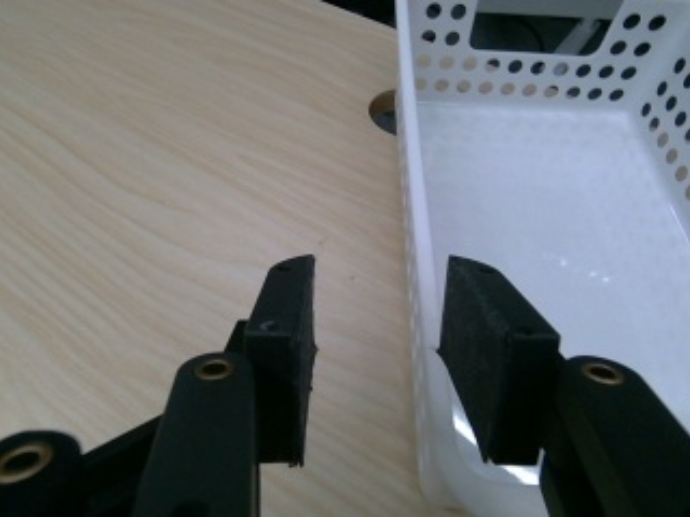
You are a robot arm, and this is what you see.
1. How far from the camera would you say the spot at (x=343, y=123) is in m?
0.297
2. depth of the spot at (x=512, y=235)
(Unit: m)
0.249
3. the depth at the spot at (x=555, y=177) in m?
0.274
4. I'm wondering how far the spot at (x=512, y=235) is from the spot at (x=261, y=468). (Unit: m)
0.167
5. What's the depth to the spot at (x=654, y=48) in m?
0.274
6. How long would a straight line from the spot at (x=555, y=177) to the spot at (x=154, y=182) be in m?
0.229
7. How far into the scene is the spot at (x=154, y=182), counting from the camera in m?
0.260
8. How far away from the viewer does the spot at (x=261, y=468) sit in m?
0.180
